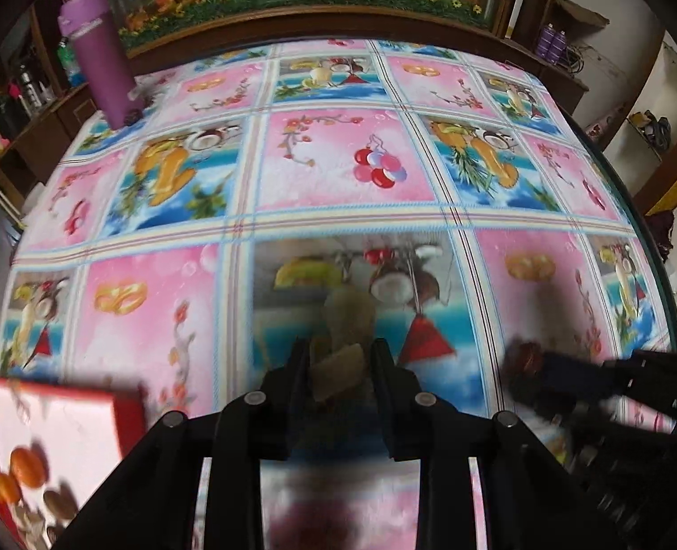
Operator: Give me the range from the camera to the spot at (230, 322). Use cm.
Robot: 13.9 cm
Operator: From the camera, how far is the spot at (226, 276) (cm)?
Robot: 15.0 cm
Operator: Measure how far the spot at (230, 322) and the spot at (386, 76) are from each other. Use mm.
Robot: 326 mm
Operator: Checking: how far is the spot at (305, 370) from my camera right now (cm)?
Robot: 10.9 cm
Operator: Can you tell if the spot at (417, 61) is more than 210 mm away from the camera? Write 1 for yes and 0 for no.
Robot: 1
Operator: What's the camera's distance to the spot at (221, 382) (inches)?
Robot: 4.9 in
